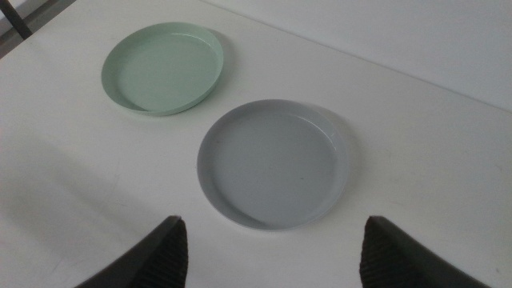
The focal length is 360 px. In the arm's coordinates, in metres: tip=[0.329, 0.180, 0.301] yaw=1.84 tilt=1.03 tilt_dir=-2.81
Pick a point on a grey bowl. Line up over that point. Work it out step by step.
Grey bowl: at (272, 162)
Going straight down, the gripper lands: below the picture
Gap right in the picture: about -0.010 m
Gap up in the picture: about 0.215 m
Picture right, in the arm's axes = (cos(yaw), sin(yaw)) = (cos(1.84), sin(1.84)) = (-0.266, 0.964)
Picture up, in the arm's axes = (-sin(yaw), cos(yaw)) = (-0.964, -0.266)
Move = gap right * picture right + gap up * picture up = -0.010 * (-0.266, 0.964) + 0.215 * (-0.964, -0.266) = (-0.205, -0.067) m
New position = tip + move = (0.329, 0.180) + (-0.205, -0.067) = (0.124, 0.113) m
Length of the move = sqrt((-0.205)^2 + (-0.067)^2) = 0.216 m
Lined up already (within 0.02 m)? 0.216 >= 0.02, so no
